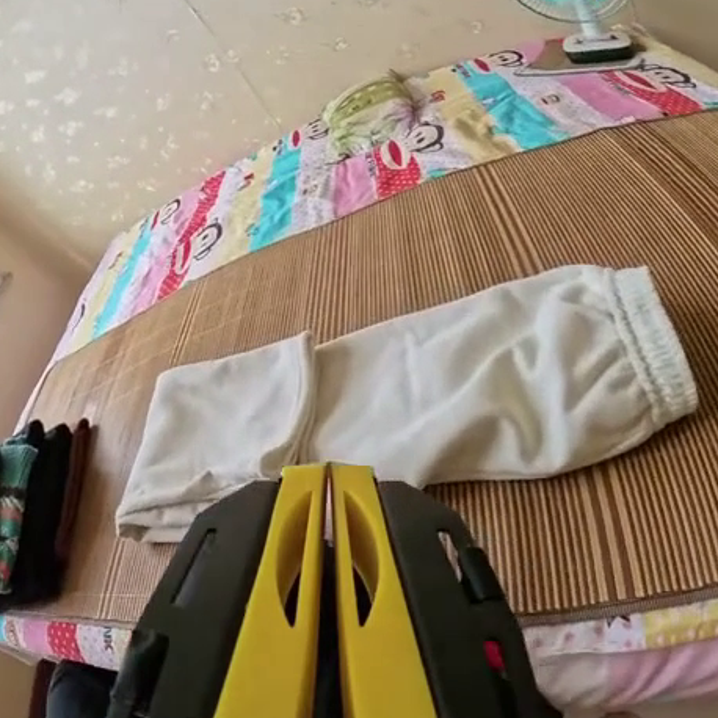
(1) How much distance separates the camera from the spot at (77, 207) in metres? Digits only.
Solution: 1.850
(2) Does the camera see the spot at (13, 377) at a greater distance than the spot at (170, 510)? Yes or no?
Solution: yes
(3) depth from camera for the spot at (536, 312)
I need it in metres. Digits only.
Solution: 0.519
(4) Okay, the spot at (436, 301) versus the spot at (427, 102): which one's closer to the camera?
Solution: spot at (436, 301)
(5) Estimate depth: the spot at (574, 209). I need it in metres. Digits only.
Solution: 0.689
